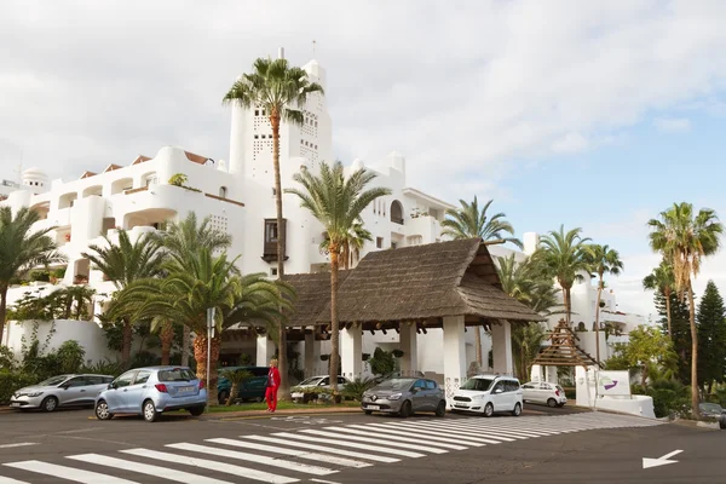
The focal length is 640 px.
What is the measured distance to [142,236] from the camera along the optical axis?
124 feet

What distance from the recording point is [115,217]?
1737 inches

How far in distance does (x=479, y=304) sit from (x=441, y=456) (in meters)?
14.9

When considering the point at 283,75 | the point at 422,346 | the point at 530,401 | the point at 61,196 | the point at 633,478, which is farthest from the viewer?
the point at 61,196

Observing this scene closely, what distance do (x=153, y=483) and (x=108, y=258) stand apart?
24794mm

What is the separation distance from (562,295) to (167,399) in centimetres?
5789

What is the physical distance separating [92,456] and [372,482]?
5.41m

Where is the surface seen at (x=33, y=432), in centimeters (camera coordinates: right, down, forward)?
(-818, 473, 1594)

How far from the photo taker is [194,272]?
23.1 m

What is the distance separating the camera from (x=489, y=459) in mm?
12617

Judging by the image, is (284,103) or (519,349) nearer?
(284,103)

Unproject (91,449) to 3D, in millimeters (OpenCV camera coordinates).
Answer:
(-5348, 4085, 12641)

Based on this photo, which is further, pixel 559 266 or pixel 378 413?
pixel 559 266

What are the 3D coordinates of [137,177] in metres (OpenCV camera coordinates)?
(-16.53, -4.74, 47.03)

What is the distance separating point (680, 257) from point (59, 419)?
118 feet

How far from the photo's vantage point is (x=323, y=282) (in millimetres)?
36000

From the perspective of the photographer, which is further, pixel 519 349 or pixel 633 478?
pixel 519 349

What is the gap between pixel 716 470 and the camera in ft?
39.0

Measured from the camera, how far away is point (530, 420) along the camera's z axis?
936 inches

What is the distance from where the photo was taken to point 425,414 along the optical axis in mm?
24062

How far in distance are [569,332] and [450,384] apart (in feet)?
48.2

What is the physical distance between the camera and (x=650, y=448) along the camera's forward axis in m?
16.0

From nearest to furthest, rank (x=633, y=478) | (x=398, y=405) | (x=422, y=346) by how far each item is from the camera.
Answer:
1. (x=633, y=478)
2. (x=398, y=405)
3. (x=422, y=346)
